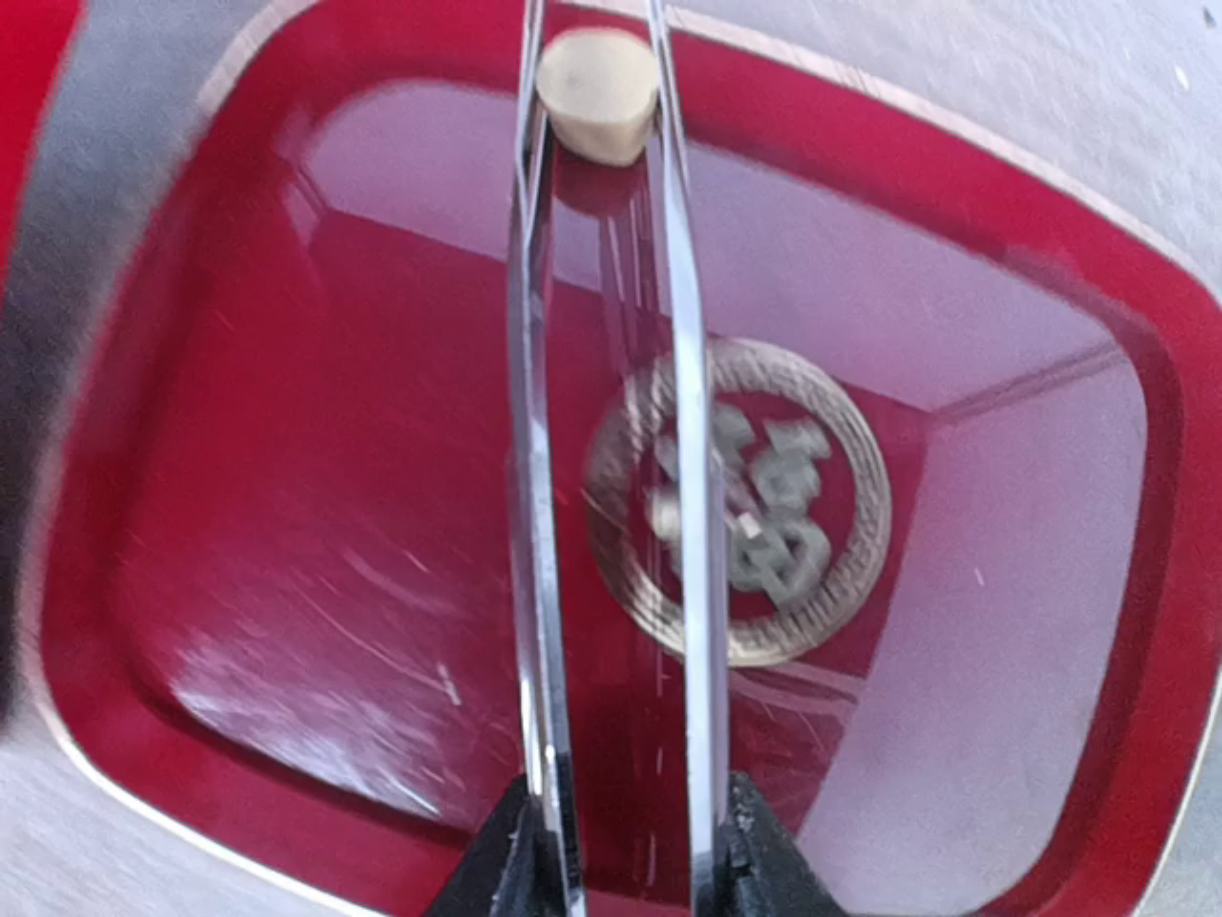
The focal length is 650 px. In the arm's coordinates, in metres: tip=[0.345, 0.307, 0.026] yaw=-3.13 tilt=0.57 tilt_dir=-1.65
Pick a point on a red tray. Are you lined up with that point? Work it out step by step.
Red tray: pixel (346, 480)
Spot straight below the gripper: (626, 775)
Gap right in the picture ≈ -0.048 m
Gap up in the picture ≈ 0.053 m
Picture right, in the arm's axes = (cos(yaw), sin(yaw)) = (cos(-3.13), sin(-3.13)) = (-1.000, -0.012)
Picture up, in the arm's axes = (-sin(yaw), cos(yaw)) = (0.012, -1.000)
Move = gap right × picture right + gap up × picture up = -0.048 × (-1.000, -0.012) + 0.053 × (0.012, -1.000) = (0.049, -0.052) m
Goal = tip + move = (0.345, 0.307) + (0.049, -0.052) = (0.394, 0.255) m
Distance to move = √(0.049² + (-0.052)²) = 0.071 m
Lined up (within 0.02 m)? 0.071 ≥ 0.02, so no
